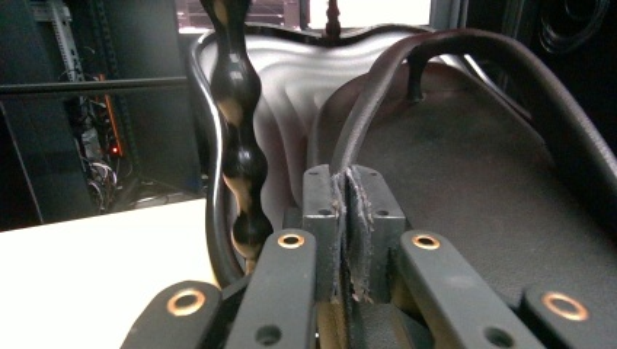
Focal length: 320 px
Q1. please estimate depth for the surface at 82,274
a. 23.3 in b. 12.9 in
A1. b

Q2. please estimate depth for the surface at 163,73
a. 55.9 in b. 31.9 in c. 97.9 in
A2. a

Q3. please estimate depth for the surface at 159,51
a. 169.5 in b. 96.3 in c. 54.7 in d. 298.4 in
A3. c

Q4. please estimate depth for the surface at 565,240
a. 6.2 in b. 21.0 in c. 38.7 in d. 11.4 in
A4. a

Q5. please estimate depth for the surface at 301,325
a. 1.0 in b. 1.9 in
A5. b

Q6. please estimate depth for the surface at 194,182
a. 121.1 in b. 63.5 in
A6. b

